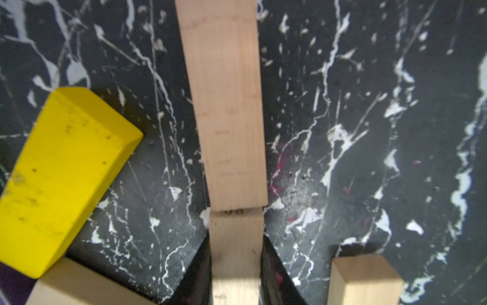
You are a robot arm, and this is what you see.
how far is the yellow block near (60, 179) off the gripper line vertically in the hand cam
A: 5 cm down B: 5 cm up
B
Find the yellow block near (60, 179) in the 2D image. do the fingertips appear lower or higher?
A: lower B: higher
A
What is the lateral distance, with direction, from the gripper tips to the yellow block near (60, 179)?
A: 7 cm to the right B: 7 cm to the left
B
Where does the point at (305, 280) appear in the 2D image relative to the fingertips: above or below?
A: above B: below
B
